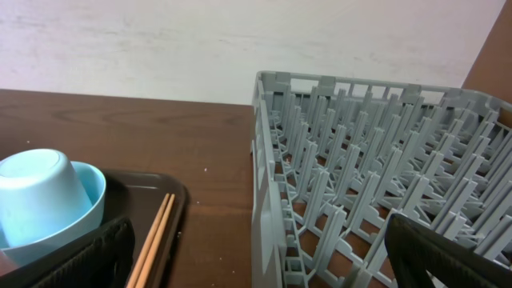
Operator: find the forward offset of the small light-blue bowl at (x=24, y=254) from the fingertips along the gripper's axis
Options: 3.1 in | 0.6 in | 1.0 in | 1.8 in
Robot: 3.1 in
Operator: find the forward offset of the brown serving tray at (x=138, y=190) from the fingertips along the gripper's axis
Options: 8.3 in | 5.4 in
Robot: 8.3 in
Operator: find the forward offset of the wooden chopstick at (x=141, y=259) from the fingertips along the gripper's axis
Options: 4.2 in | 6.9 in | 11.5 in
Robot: 4.2 in
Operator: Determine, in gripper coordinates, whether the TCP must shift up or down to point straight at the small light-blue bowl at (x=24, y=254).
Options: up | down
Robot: down
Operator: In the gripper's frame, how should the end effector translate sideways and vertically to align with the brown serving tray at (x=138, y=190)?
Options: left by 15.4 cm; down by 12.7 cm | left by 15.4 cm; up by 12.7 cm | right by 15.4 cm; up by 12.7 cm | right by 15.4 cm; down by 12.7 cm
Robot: left by 15.4 cm; down by 12.7 cm
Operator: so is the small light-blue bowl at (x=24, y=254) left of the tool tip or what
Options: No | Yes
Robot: Yes
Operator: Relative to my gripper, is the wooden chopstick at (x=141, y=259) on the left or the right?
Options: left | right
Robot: left
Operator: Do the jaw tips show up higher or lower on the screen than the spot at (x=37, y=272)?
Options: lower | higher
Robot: higher
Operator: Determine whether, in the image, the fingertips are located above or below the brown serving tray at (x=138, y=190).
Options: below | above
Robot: below
